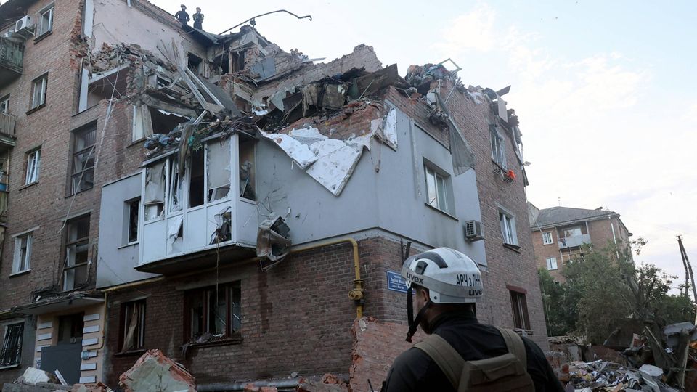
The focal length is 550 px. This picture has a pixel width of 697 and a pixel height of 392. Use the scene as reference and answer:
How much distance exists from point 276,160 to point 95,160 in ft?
22.8

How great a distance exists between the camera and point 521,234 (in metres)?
17.5

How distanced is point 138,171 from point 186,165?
269 cm

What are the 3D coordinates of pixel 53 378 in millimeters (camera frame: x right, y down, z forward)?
(-6627, 4100, 12391)

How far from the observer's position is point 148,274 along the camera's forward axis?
13.5 m

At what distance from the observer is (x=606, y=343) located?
60.8 feet

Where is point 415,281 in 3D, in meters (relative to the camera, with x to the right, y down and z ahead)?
(0.30, 0.38, 2.48)

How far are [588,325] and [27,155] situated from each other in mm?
25435

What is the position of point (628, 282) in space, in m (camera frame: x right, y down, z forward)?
(7.23, 2.22, 14.26)

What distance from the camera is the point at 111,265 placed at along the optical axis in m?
14.3

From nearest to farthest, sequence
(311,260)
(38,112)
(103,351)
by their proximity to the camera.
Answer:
(311,260) < (103,351) < (38,112)

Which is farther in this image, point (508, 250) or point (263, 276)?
point (508, 250)

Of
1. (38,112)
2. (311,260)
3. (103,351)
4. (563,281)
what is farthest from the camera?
(563,281)

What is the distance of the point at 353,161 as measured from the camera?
36.1 feet

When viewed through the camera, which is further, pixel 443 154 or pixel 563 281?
pixel 563 281

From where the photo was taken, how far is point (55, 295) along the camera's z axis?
1505 centimetres

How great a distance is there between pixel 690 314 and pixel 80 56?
29.6 meters

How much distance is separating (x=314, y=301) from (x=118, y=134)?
8534 mm

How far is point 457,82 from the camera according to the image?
1495cm

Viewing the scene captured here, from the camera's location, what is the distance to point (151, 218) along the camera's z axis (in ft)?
42.1

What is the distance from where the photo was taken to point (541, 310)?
17.2 meters

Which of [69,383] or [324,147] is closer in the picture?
[324,147]

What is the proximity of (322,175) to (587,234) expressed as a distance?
130 feet
